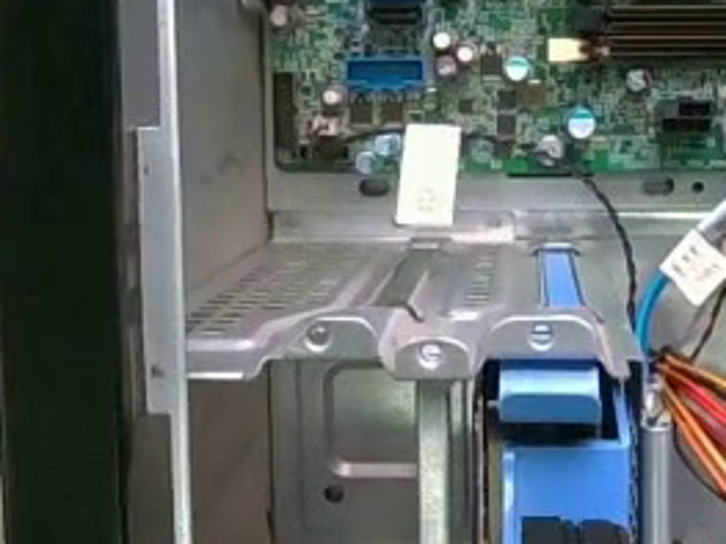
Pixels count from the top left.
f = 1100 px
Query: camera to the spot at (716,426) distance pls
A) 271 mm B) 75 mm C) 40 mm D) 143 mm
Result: A)
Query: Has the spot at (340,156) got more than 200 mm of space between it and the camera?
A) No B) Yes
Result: B)
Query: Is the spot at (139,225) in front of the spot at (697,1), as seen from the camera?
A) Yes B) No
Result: A)
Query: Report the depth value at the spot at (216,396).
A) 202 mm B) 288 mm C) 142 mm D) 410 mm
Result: B)
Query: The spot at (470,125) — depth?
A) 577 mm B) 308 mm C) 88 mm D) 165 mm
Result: B)
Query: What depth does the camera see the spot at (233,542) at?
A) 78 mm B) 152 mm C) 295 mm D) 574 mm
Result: C)
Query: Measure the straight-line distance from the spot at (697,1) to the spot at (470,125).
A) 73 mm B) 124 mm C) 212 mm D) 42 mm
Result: A)
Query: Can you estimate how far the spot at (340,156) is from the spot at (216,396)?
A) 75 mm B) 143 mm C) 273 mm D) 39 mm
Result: A)
